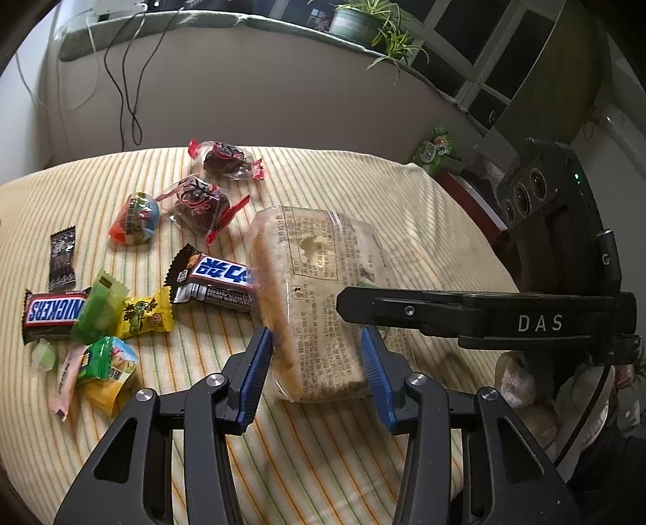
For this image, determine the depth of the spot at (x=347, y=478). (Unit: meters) 0.105 meters
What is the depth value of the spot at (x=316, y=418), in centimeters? 12.4 centimeters
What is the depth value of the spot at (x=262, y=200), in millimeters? 225 millimeters
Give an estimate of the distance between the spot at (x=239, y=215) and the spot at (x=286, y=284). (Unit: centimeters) 11.7 centimeters
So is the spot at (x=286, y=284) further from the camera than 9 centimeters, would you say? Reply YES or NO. YES
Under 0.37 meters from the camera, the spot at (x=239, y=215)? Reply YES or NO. YES
